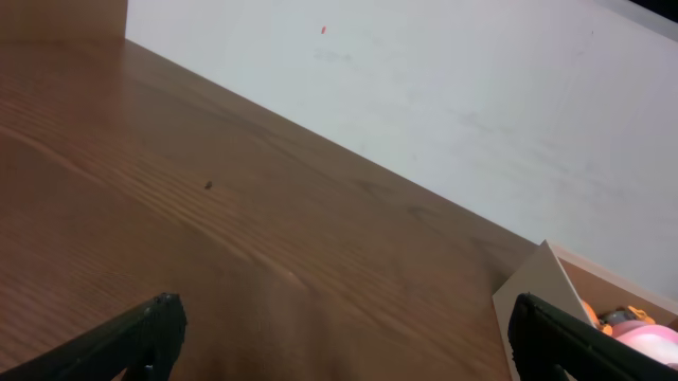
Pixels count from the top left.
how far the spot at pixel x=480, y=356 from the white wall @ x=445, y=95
~38.4 centimetres

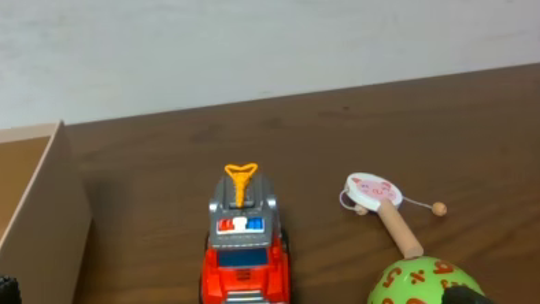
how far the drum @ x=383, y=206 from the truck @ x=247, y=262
~15.2 centimetres

